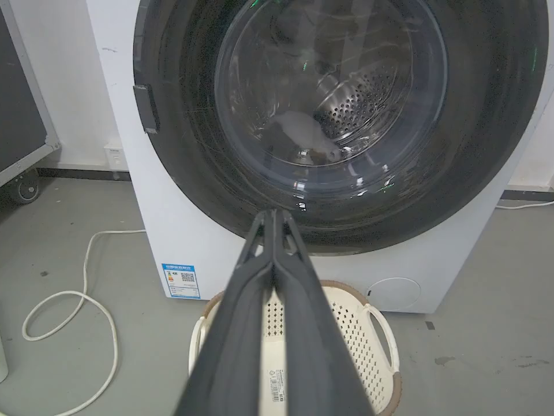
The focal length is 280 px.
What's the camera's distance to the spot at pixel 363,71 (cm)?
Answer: 39.2 cm
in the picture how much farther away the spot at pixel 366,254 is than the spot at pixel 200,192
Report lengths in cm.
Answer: 10.2 cm
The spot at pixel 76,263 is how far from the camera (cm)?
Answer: 78.1 cm
